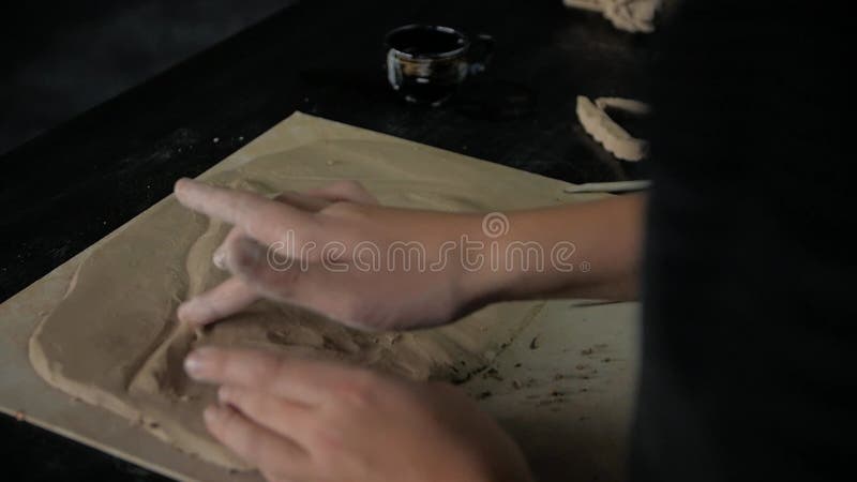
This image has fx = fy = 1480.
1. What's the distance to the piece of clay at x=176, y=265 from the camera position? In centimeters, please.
approx. 88.5 centimeters
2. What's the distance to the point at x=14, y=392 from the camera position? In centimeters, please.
approx. 78.8 centimeters
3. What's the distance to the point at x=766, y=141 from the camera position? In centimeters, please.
approx. 50.6 centimeters
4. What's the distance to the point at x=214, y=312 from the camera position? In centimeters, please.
approx. 82.7 centimeters
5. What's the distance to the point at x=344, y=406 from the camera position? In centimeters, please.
approx. 67.1 centimeters
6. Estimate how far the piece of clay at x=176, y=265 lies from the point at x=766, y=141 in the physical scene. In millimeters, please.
approx. 466 millimeters
